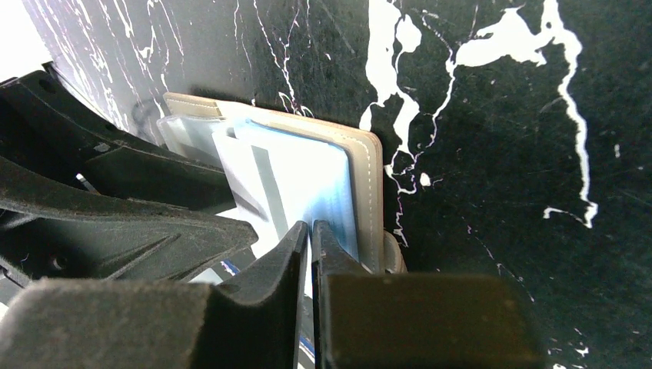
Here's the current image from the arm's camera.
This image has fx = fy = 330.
Prompt: Is it the case that the spot at (0, 217) is closer to the camera than the spot at (68, 124)?
Response: Yes

Prompt: In this image, which is closer: the spot at (450, 145) or the spot at (214, 121)?
Response: The spot at (450, 145)

Prompt: Which would the camera see as farther away: the spot at (241, 114) or the spot at (184, 104)?
Response: The spot at (184, 104)

Prompt: the depth at the spot at (264, 241)? No need to be exact. Spell it out.
Response: Nineteen centimetres

